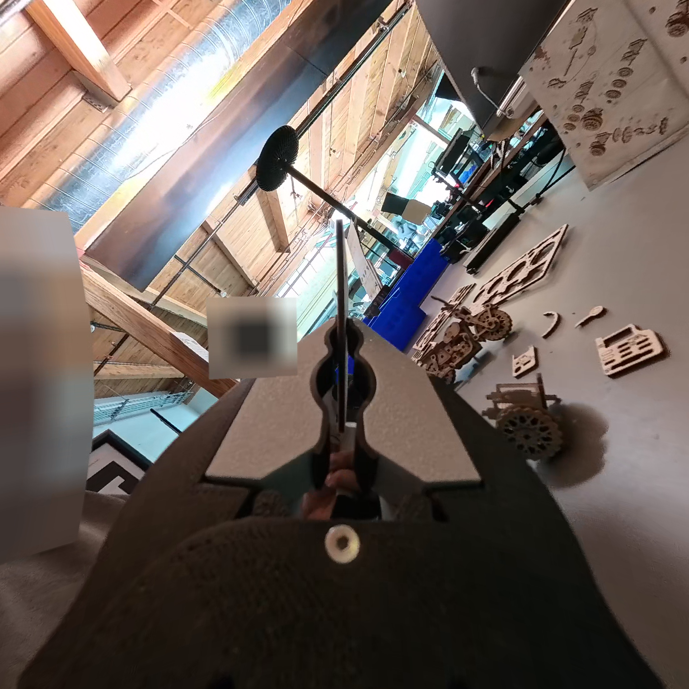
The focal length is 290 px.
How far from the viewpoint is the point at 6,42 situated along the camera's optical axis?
5.500 feet

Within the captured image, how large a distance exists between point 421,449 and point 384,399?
0.73 inches

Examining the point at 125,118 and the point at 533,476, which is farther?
the point at 125,118

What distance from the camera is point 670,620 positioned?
95 mm

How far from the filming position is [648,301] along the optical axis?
0.600 feet

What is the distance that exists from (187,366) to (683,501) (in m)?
2.261

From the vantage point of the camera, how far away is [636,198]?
0.881ft

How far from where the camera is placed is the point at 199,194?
2383 mm

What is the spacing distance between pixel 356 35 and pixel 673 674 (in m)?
3.855

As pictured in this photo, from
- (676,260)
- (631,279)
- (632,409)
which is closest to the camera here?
(632,409)

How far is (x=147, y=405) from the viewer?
4.895 meters

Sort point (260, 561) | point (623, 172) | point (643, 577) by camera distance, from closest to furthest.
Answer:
point (260, 561)
point (643, 577)
point (623, 172)

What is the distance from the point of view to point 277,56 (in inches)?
99.27

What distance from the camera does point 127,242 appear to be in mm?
2285

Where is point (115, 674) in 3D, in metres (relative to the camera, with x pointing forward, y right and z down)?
(0.037, -0.030, 0.043)

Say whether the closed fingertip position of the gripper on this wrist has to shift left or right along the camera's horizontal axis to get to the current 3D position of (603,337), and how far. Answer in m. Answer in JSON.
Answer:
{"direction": "right", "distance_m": 0.175}

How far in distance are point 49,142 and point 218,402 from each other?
3244mm

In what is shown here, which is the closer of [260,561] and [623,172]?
[260,561]

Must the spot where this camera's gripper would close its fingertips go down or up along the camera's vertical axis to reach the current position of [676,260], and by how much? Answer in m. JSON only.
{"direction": "up", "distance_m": 0.039}

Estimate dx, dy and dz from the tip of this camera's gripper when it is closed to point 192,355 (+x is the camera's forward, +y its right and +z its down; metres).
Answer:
(1.846, -1.051, 0.090)

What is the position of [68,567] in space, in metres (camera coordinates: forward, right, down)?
(0.200, -0.191, 0.154)

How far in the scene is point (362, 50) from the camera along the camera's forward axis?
428.9cm

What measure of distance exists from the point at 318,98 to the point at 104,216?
355.4cm

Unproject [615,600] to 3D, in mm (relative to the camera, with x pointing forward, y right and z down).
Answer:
(109, 102, 97)

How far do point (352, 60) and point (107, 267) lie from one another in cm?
458.5

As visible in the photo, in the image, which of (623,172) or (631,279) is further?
(623,172)

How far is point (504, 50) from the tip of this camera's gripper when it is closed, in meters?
0.475
